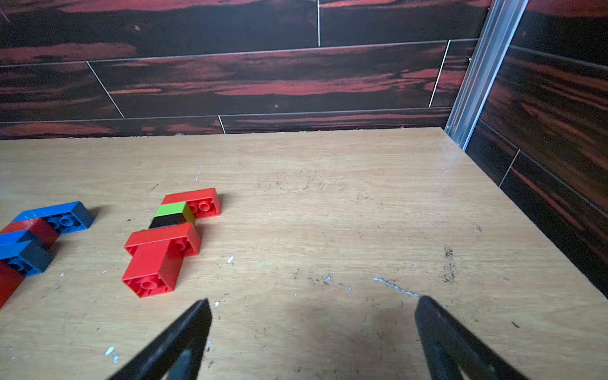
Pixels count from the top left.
The along-axis distance from the fingertips to the blue brick @ <68, 218> works out to 161 millimeters.
Measured left/right from the fingertips, the blue brick @ <68, 218> sits 306 millimeters to the left.
